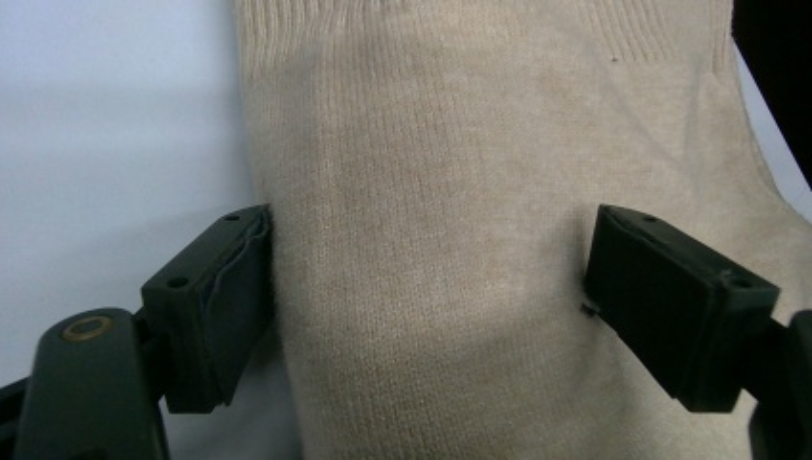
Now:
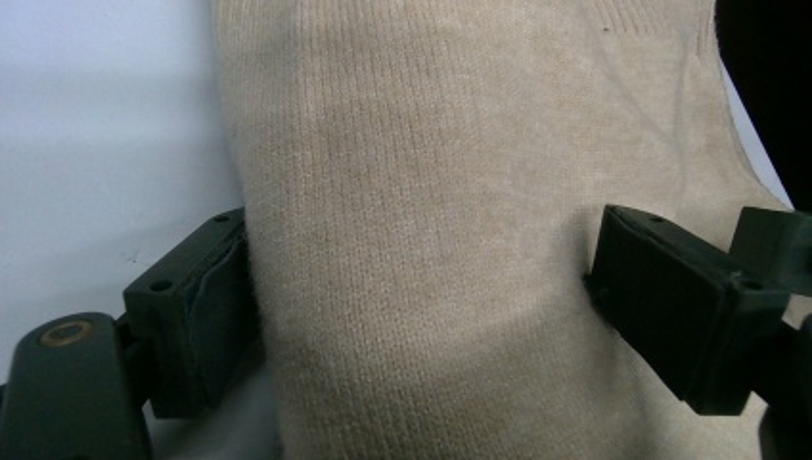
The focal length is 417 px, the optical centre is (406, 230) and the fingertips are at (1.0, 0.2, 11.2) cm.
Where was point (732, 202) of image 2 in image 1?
[753, 219]
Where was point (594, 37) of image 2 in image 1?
[602, 71]
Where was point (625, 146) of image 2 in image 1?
[634, 177]
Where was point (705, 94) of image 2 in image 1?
[723, 112]
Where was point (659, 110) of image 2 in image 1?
[669, 136]
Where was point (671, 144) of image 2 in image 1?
[682, 170]
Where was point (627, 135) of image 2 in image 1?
[636, 165]
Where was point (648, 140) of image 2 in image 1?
[658, 169]
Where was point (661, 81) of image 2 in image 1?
[671, 107]
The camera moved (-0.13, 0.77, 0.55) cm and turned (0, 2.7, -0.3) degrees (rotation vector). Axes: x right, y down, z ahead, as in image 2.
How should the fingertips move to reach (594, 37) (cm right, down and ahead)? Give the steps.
Match in image 1: (602, 71)
Lens distortion: small
With the camera's turn undone = (602, 71) rotated by (0, -2.7, 0.3) degrees = (579, 75)
Shift in y = 75 - 37 = 38 px
Pixels from centre = 75 - 230 = -155 px
Depth = (focal length × move down - pixels from centre × move ahead) / shift = (417 × 0.77 - (-155) × 0.55) / 38 = (321.09 - (-85.25)) / 38 = 406.34 / 38 = 10.7 cm
Right of the camera = (x - centre x) × depth / focal length = (594 - 406) × 10.7 / 417 = 4.8 cm
Down from the camera = (y - centre y) × depth / focal length = (37 - 230) × 10.7 / 417 = -5.0 cm
From the fingertips = (right, down, depth) - fingertips = (4.8, -5.0, 10.7) - (1.0, 0.2, 11.2) = (3.8, -5.2, -0.5) cm
Would closing now pinch that exact spot? no
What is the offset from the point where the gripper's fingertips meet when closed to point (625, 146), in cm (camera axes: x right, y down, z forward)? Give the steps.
Match in image 1: (634, 177)
Lens distortion: small
With the camera's turn undone = (634, 177) rotated by (0, -2.7, 0.3) degrees = (609, 179)
Shift in y = 179 - 146 = 33 px
Pixels from centre = 179 - 230 = -51 px
Depth = (focal length × move down - pixels from centre × move ahead) / shift = (417 × 0.77 - (-51) × 0.55) / 33 = (321.09 - (-28.05)) / 33 = 349.14 / 33 = 10.6 cm
Right of the camera = (x - centre x) × depth / focal length = (625 - 406) × 10.6 / 417 = 5.6 cm
Down from the camera = (y - centre y) × depth / focal length = (146 - 230) × 10.6 / 417 = -2.1 cm
From the fingertips = (right, down, depth) - fingertips = (5.6, -2.1, 10.6) - (1.0, 0.2, 11.2) = (4.6, -2.3, -0.6) cm
Would closing now pinch that exact spot? no
